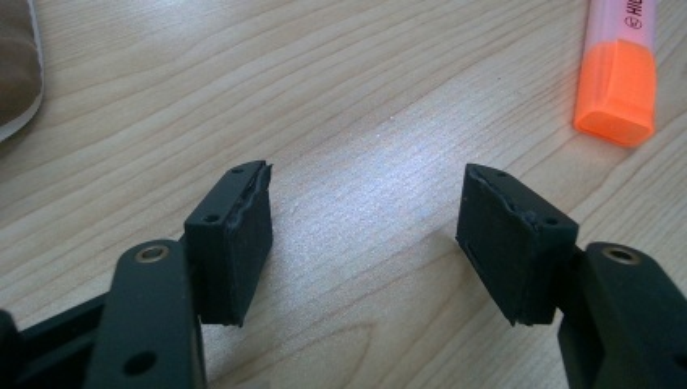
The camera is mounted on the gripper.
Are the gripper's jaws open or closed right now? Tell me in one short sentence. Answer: The gripper is open, with a clear gap between its jaws.
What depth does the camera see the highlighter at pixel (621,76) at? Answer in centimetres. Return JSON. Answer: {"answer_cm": 13.1}
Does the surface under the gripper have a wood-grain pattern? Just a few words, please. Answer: Yes, light wood grain.
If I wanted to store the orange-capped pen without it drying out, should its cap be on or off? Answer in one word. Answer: On
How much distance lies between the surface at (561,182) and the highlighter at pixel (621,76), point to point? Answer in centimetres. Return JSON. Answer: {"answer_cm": 4.8}
